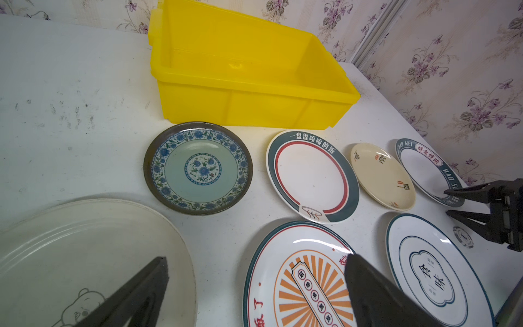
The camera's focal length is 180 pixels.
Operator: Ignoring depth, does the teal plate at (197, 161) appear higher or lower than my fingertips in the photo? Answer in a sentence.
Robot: In the photo, the teal plate at (197, 161) appears higher than the fingertips.
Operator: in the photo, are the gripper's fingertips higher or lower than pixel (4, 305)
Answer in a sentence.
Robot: In the photo, the gripper's fingertips appear higher than pixel (4, 305).
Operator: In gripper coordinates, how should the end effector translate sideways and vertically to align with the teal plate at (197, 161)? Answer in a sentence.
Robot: Aligning the claw with the teal plate at (197, 161) in the gripper frame takes 9.0 centimetres to the left and 3.8 centimetres down.
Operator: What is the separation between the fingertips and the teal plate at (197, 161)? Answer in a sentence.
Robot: It measures 21.3 centimetres.
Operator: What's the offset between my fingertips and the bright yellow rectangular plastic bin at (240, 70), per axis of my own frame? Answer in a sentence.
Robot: 3.7 centimetres to the left, 7.2 centimetres up and 43.4 centimetres forward to get there.
